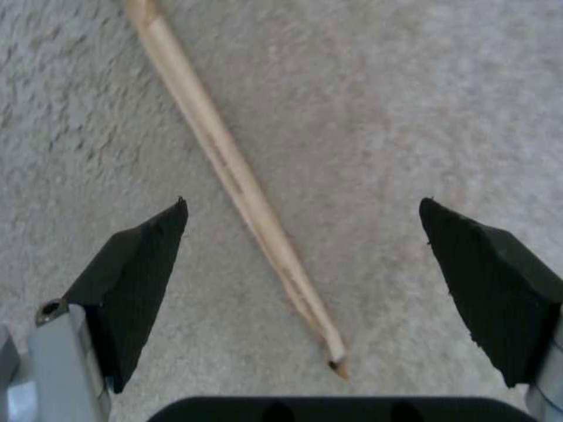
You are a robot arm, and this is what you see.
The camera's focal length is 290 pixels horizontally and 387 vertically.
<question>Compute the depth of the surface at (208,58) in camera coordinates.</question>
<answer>5.9 inches</answer>
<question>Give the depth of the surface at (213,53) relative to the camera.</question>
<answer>5.9 inches</answer>
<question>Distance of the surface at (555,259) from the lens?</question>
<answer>8.0 inches</answer>
